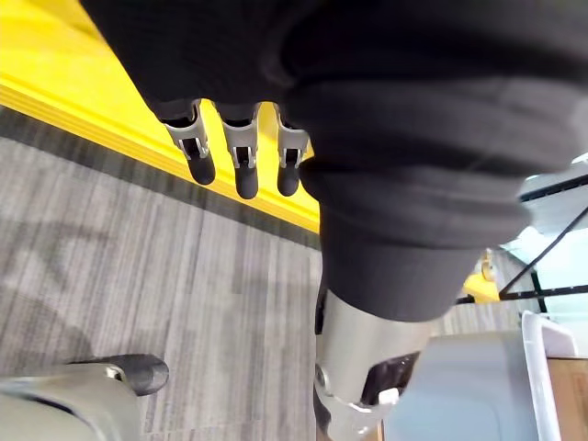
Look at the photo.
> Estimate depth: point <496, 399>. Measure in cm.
48.1
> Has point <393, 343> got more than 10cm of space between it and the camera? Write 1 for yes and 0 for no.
0
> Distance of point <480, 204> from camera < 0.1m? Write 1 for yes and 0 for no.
1
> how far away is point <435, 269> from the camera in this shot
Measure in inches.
2.4
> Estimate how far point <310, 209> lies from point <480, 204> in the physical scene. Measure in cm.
61.0
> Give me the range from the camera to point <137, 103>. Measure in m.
0.417
